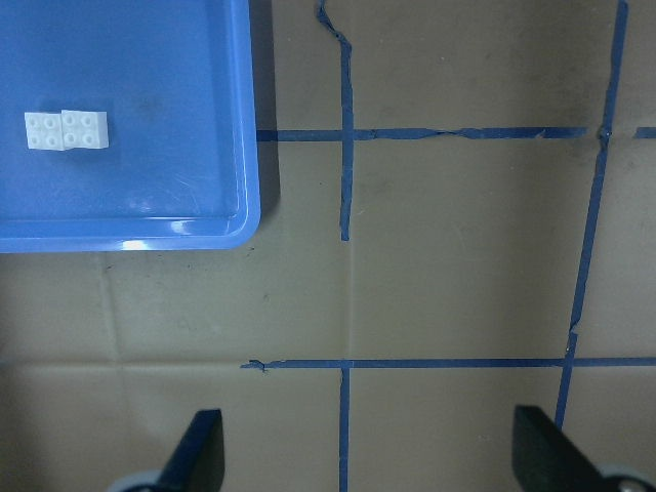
> In the image, to point at the block at (42, 125), up or down for the end effector? Tell me briefly.
Up from the camera's view.
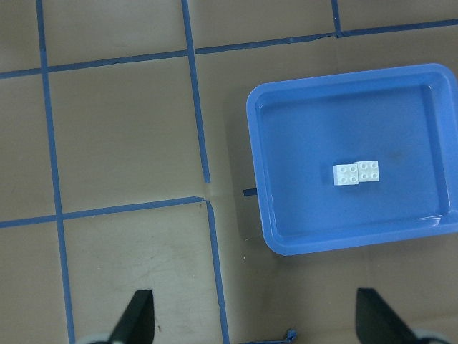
> In the image, to point at the block at (346, 173), up or down for the end effector? Tell me briefly.
Up from the camera's view.
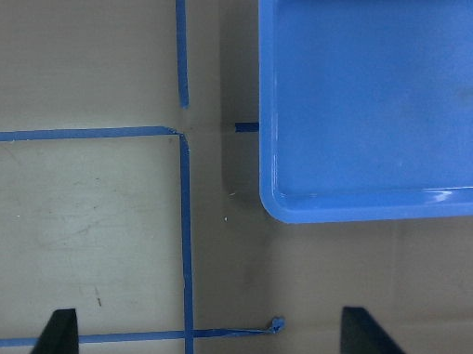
> In the image, to point at the tray at (366, 37), up or down for the end effector? Tell me briefly.
Up from the camera's view.
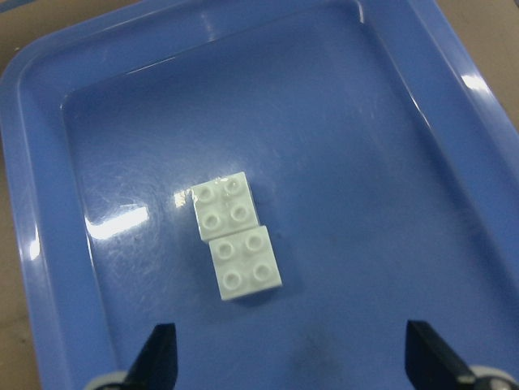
> In the image, to point at the block at (244, 260), up or down for the end effector? Tell me briefly.
Up from the camera's view.
